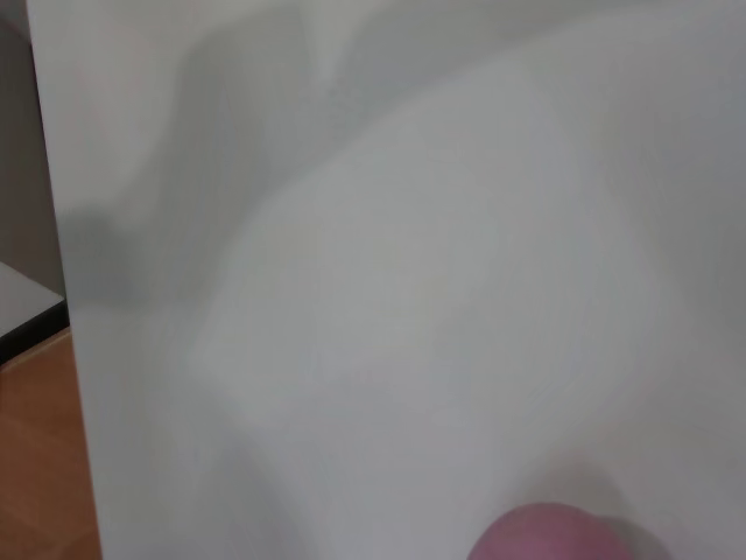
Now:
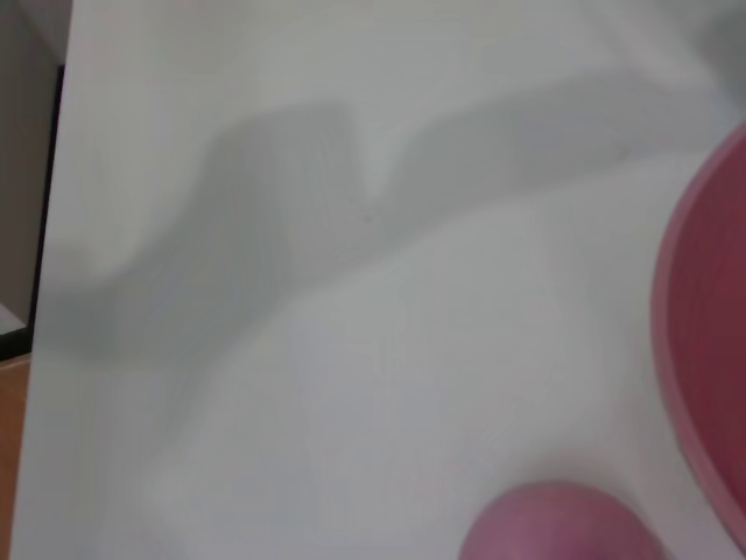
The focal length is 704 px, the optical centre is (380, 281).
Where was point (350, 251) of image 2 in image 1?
[317, 129]
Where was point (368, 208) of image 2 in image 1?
[326, 87]
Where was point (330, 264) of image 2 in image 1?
[302, 145]
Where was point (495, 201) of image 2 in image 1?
[438, 53]
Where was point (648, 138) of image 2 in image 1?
out of view
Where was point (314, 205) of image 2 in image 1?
[277, 97]
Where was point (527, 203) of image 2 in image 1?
[466, 48]
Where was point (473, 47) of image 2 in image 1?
out of view
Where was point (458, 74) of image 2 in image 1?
out of view
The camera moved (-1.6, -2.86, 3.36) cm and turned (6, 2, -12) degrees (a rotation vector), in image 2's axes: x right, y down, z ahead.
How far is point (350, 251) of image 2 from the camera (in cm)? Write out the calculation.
In image 1: (317, 129)
Lens distortion: small
Without the rotation = (317, 129) rotated by (-6, -2, 12) degrees = (319, 192)
Parallax in y = 192 - 251 = -59 px
Pixels from centre = 192 - 281 = -89 px
Depth = (focal length * move down - pixels from centre * move ahead) / parallax = (704 * (-2.86) - (-89) * 3.36) / (-59) = (-2013.44 - (-299.04)) / (-59) = -1714.4 / (-59) = 29.1 cm
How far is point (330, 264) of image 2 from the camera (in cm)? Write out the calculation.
In image 1: (302, 145)
Lens distortion: small
Without the rotation = (302, 145) rotated by (-6, -2, 12) degrees = (301, 204)
Parallax in y = 204 - 264 = -60 px
Pixels from centre = 204 - 281 = -77 px
Depth = (focal length * move down - pixels from centre * move ahead) / parallax = (704 * (-2.86) - (-77) * 3.36) / (-60) = (-2013.44 - (-258.72)) / (-60) = -1754.72 / (-60) = 29.2 cm
